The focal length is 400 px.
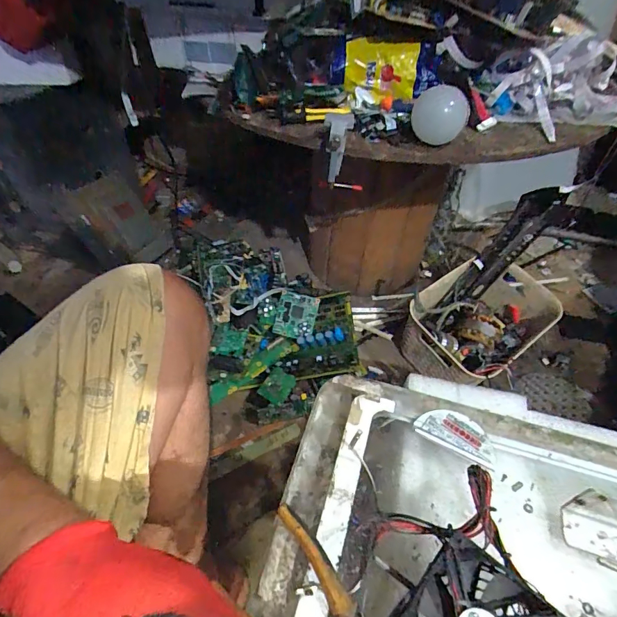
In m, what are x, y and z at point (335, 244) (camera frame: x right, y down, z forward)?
(0.062, -0.149, 0.928)

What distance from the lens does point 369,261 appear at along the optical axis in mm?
924

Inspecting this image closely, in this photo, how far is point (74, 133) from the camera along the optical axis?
0.995 meters

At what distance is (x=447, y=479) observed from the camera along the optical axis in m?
0.400

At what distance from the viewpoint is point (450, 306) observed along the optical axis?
787 mm

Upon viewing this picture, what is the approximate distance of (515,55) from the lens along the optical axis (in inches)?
21.68

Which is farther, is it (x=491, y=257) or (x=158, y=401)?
(x=491, y=257)

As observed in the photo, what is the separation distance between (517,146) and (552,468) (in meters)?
0.391

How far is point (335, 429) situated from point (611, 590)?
0.268m

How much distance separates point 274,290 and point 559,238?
0.876 meters

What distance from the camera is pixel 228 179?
1315 mm

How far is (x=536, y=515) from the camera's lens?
378 millimetres

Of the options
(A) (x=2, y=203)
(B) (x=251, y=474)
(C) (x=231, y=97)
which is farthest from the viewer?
(A) (x=2, y=203)

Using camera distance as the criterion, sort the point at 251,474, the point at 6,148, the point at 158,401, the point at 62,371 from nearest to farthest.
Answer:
the point at 62,371
the point at 158,401
the point at 251,474
the point at 6,148

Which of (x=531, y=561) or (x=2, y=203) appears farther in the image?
(x=2, y=203)

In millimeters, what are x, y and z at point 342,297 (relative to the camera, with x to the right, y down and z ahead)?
(76, -24, 900)

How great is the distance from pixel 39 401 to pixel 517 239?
0.888 m

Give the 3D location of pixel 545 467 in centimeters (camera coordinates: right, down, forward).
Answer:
(24.7, 16.5, 41.7)

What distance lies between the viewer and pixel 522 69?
1.787 ft

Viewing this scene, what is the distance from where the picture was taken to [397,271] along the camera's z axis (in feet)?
3.132

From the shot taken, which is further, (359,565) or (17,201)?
(17,201)

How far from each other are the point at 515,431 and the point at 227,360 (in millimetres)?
543

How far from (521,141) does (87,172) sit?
1.018 metres
